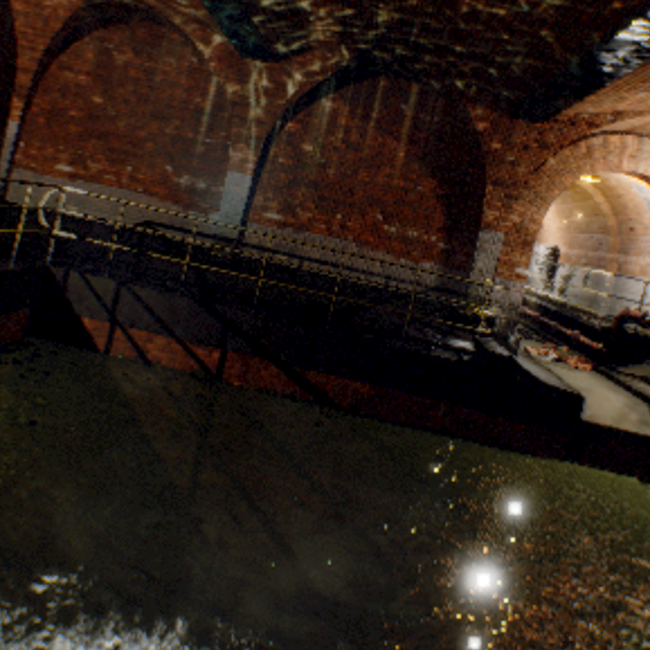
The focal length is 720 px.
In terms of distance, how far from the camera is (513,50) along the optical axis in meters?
9.27

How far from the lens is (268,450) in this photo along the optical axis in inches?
485

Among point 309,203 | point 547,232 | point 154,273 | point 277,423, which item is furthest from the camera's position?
point 547,232

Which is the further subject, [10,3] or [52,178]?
[52,178]

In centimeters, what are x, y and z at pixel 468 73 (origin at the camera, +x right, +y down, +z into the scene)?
(239, -420, 1135)

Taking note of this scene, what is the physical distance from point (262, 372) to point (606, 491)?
5999mm

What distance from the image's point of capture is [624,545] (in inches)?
488

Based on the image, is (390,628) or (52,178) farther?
(52,178)

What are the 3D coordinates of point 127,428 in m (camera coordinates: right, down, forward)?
(-3.24, 1.59, 12.40)

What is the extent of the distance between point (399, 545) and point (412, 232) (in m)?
5.56

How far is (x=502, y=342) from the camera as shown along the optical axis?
1388 centimetres

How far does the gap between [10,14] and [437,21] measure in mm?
8258

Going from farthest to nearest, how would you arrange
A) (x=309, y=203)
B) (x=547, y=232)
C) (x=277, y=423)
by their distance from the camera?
(x=547, y=232)
(x=309, y=203)
(x=277, y=423)

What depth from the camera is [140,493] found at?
1254 cm

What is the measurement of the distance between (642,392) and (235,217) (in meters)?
8.41

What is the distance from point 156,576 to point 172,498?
122cm

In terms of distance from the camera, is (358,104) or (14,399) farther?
(358,104)

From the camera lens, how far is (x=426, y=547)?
40.6 ft

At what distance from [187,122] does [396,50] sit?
464 cm

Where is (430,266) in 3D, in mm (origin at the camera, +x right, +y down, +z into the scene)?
(2071, -1208, 13965)

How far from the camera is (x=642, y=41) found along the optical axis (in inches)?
274

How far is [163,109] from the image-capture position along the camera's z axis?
13841 mm

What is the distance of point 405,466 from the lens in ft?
40.1
